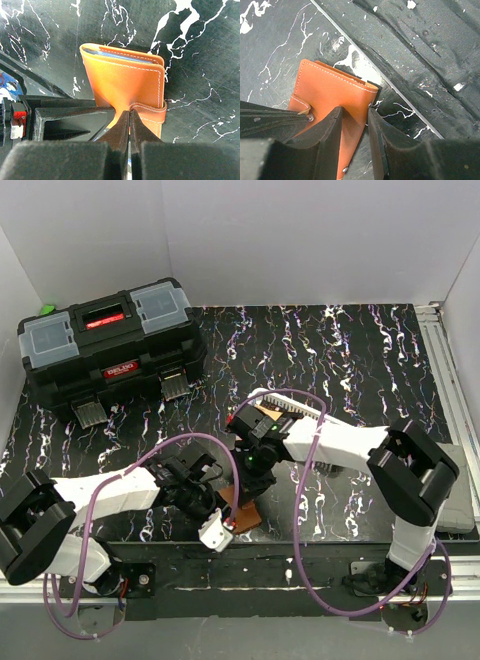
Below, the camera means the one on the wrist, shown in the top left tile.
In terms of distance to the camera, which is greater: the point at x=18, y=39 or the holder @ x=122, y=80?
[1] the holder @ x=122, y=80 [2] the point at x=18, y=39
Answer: [2] the point at x=18, y=39
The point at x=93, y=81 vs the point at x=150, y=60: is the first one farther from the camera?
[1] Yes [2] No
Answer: [1] Yes
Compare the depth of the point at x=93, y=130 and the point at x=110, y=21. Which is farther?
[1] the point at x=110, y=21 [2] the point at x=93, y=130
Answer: [2] the point at x=93, y=130
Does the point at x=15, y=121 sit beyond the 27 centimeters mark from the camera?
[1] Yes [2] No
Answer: [2] No
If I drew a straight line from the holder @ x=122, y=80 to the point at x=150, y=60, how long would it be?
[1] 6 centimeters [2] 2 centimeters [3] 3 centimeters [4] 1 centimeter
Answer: [3] 3 centimeters
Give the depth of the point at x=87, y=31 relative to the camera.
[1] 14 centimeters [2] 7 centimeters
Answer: [1] 14 centimeters
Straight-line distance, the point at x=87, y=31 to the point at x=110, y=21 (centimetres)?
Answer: 3 centimeters
